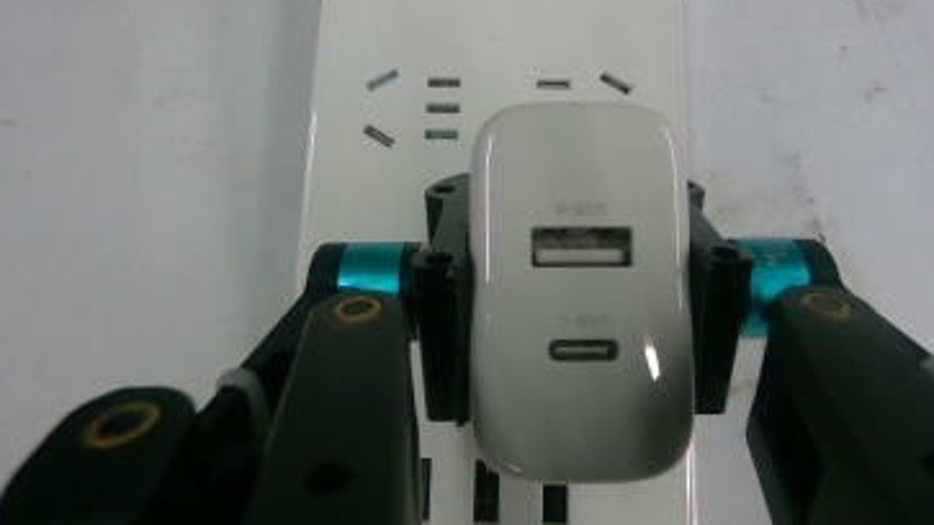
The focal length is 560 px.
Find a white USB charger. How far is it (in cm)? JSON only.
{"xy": [580, 292], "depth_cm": 8.7}
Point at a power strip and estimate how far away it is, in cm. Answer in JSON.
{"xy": [503, 21], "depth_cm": 13.2}
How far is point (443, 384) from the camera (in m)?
0.09
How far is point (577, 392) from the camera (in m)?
0.09
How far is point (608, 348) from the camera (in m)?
0.09
